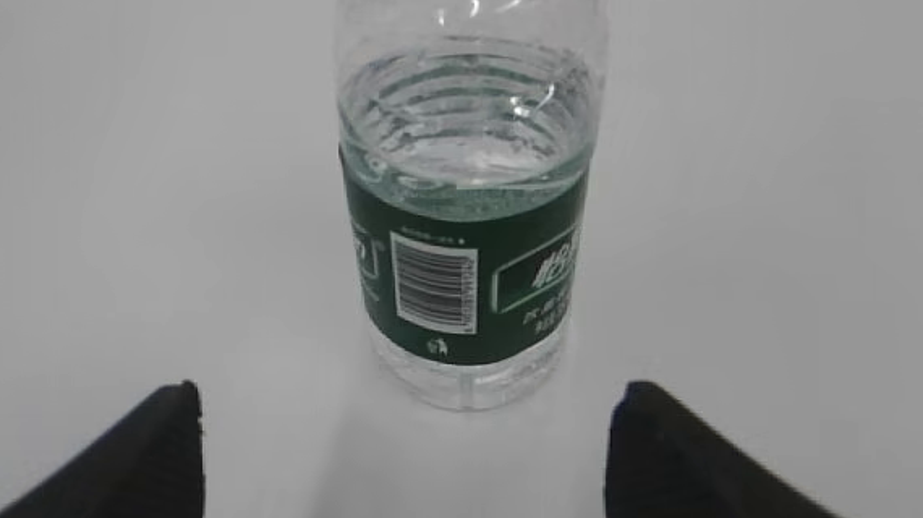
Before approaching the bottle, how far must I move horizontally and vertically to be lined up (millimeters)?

16 right, then 17 up

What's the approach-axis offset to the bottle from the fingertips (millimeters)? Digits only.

58

